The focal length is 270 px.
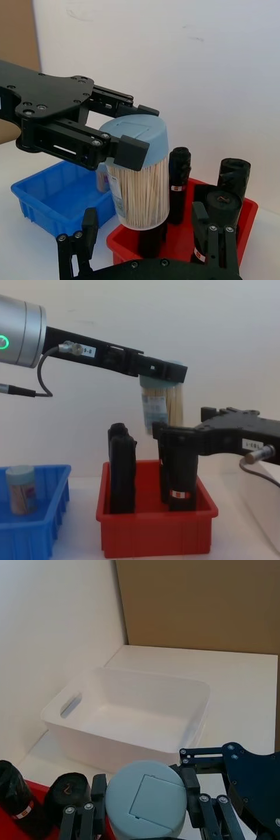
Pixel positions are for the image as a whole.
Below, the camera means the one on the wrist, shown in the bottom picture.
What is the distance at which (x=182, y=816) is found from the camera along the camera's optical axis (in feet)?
0.542

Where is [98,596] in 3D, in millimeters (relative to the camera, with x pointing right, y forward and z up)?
(-122, 781, 305)

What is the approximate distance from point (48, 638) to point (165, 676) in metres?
0.284

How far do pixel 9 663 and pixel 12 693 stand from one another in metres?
0.062

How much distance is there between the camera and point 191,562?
72.8cm

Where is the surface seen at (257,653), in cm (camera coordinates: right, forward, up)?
(35.1, 81.0, 14.1)

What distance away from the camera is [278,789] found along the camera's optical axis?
20.4 centimetres

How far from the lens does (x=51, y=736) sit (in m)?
0.638

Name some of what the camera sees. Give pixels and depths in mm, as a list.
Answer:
- brown board [221,594]: 748 mm

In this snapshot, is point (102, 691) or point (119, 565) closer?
point (102, 691)

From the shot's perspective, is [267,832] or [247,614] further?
[247,614]

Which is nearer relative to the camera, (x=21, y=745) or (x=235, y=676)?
(x=21, y=745)

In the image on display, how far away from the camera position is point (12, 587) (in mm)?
505

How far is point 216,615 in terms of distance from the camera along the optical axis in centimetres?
78.9

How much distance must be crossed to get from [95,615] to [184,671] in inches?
12.03

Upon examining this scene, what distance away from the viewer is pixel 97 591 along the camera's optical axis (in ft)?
2.527

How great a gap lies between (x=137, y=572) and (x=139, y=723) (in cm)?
46.9

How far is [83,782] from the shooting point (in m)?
0.327
